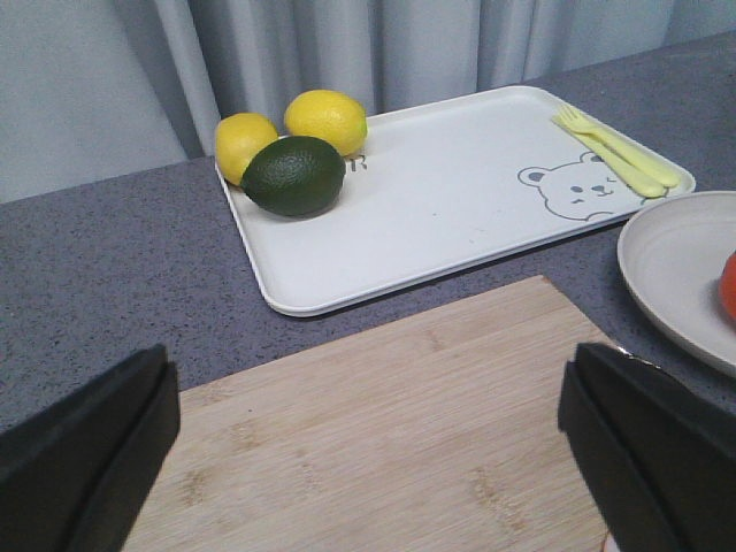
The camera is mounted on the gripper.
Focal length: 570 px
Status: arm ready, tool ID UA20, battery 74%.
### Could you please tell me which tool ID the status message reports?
The reported tool ID is UA20.

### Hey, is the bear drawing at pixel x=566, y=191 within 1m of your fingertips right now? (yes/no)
Yes

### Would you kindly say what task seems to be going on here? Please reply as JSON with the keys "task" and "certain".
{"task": "sorting or moving toy food items between boards and a plate", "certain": false}

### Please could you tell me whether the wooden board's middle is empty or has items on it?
It is empty

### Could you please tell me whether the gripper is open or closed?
Open

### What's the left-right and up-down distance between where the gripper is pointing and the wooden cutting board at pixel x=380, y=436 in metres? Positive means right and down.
[0.008, 0.123]

